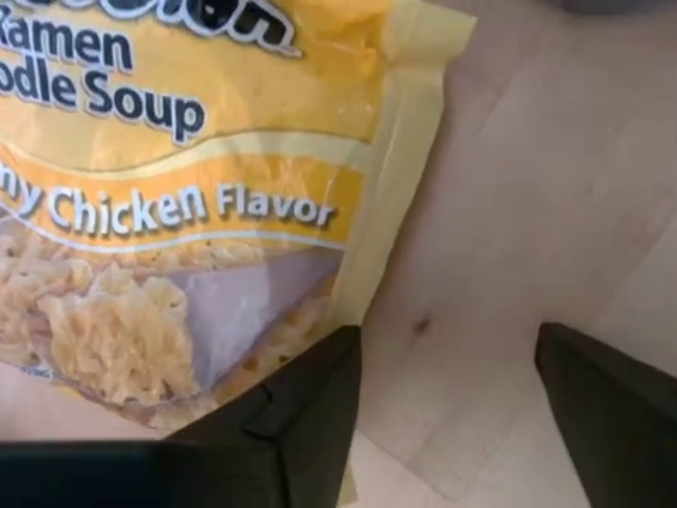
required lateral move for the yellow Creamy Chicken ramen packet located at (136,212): left
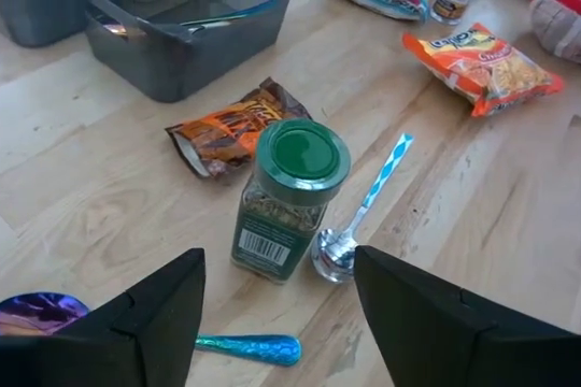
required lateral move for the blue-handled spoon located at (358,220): right
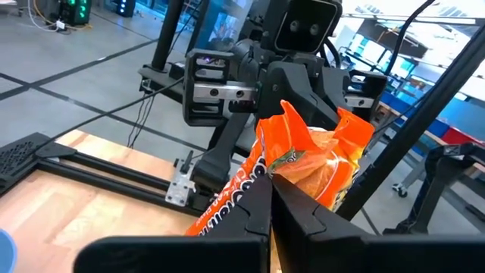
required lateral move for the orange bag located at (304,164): right
